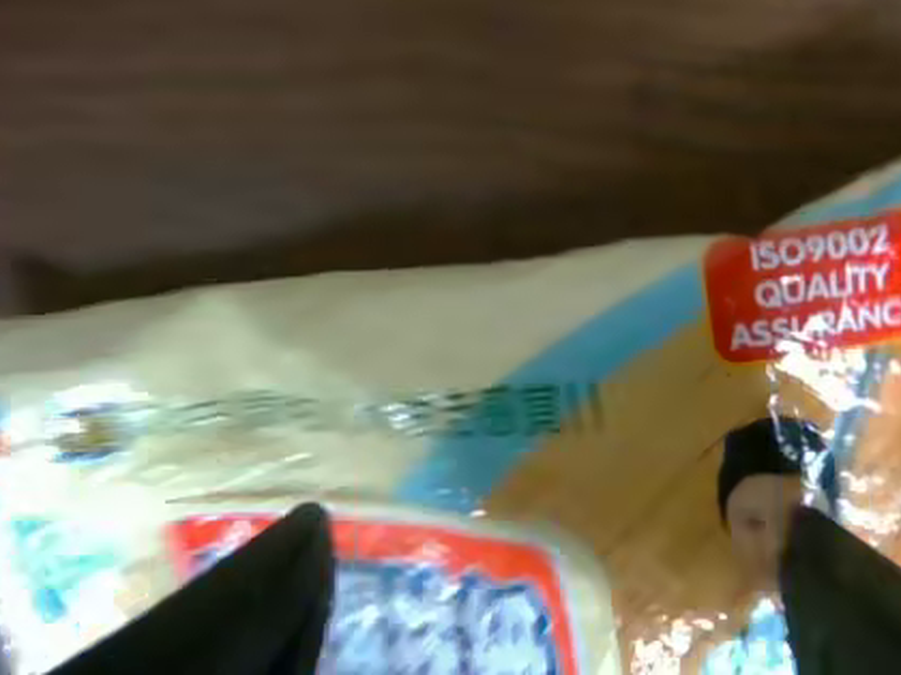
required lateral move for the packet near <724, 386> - right
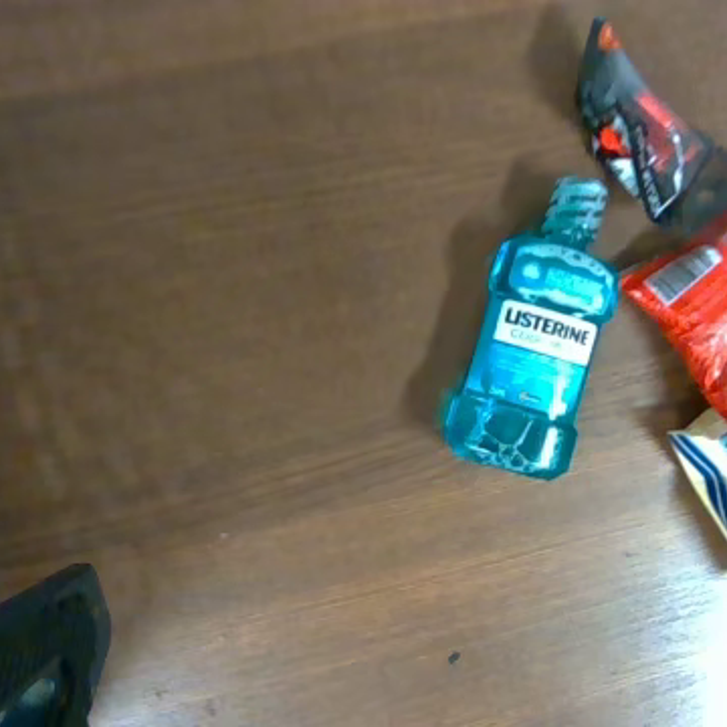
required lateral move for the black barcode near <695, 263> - right
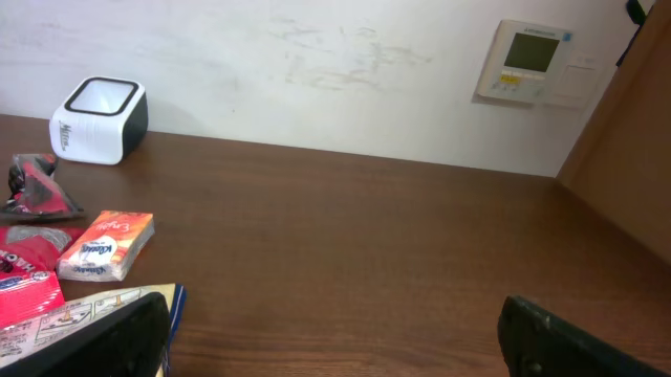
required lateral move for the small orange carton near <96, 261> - left
